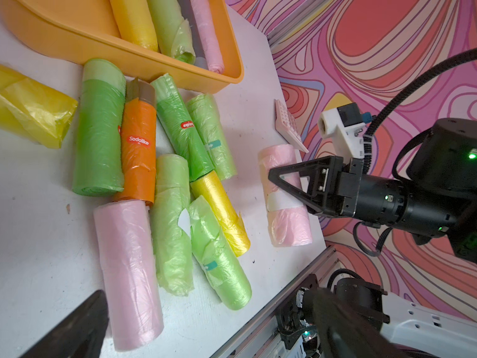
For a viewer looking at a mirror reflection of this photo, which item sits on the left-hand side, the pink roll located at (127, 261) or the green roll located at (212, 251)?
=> The green roll.
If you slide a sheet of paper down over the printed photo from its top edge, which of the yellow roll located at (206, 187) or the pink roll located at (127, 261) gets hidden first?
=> The yellow roll.
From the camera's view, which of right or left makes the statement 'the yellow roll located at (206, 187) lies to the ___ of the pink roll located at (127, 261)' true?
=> Right.
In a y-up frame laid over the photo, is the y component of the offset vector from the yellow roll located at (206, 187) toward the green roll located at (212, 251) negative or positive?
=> Negative.
